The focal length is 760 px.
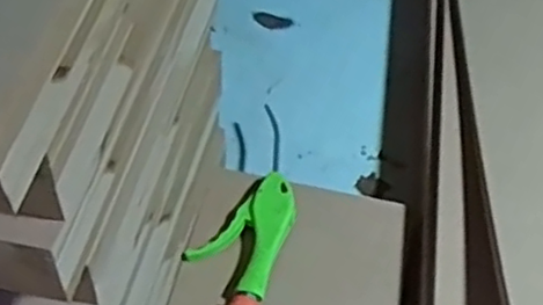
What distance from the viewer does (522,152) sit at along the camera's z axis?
0.75 m

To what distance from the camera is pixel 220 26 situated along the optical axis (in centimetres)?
93.2

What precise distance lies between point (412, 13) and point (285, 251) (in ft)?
1.38

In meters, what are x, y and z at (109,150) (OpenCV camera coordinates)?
(-0.090, -0.001, 0.419)

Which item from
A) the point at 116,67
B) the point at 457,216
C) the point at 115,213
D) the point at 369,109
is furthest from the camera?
the point at 369,109

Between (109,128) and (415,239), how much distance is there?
0.38 meters

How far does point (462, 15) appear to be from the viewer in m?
0.84

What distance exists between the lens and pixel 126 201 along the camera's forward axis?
0.47m

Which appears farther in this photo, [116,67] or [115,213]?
[115,213]

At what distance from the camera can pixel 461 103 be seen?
74.9 cm

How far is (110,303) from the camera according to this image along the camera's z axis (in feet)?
1.57

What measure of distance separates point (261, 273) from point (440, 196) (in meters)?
0.17

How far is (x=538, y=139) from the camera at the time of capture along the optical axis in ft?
2.49

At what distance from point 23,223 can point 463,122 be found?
479mm

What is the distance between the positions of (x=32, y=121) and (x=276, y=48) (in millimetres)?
634

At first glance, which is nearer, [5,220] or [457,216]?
[5,220]

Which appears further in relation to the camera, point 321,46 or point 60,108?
point 321,46

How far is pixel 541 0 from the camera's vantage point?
85.7cm

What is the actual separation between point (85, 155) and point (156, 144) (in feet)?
0.48

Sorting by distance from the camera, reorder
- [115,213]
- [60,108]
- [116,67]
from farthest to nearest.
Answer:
[115,213], [116,67], [60,108]

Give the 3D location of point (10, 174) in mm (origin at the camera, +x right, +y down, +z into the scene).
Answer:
(-101, 9, 293)

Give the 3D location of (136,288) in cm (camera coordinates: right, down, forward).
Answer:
(-9.7, 9.7, 53.9)

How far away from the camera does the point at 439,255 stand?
2.117 ft
